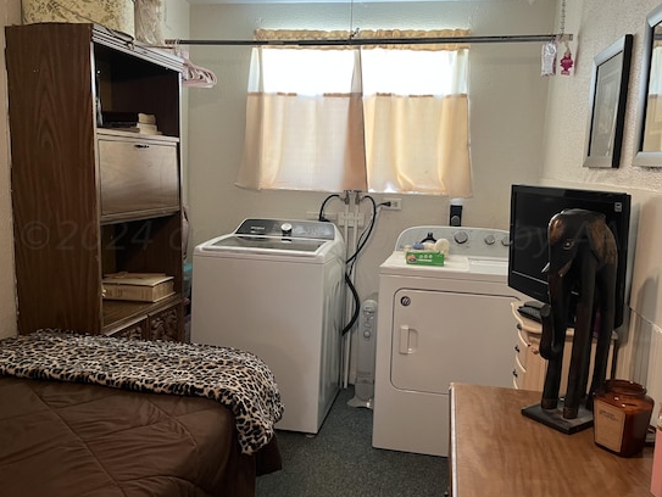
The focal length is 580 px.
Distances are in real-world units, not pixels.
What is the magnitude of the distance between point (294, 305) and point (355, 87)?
1327 millimetres

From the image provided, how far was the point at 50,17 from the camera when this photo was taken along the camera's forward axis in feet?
6.78

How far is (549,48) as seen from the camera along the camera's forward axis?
2.70 meters

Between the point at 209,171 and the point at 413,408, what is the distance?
1946 millimetres

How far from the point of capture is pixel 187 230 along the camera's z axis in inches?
134

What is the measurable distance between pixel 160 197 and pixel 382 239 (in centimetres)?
146

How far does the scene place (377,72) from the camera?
3.36 metres

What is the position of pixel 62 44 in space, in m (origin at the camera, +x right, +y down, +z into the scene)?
(-0.93, -0.71, 2.02)

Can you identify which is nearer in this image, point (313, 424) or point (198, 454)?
point (198, 454)

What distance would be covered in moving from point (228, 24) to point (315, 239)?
1444mm

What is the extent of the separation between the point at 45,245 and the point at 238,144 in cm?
169

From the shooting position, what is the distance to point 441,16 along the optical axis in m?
3.32

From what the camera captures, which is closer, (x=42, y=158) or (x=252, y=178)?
(x=42, y=158)

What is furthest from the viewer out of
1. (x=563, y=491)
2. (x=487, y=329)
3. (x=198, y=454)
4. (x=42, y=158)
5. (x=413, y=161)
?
(x=413, y=161)

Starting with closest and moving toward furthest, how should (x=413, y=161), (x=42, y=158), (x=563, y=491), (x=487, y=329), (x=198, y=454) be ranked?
(x=563, y=491)
(x=198, y=454)
(x=42, y=158)
(x=487, y=329)
(x=413, y=161)

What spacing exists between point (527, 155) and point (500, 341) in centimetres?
120

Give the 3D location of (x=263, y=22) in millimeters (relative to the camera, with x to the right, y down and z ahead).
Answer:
(-407, -1374, 3517)

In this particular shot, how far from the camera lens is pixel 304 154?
3.48 meters

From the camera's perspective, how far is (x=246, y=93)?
11.7 ft

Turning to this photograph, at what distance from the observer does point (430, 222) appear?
3.48 metres

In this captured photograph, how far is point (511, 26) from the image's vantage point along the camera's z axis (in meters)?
3.27

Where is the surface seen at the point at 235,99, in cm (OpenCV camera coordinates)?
(-59, -93, 360)

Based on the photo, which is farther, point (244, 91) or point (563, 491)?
point (244, 91)
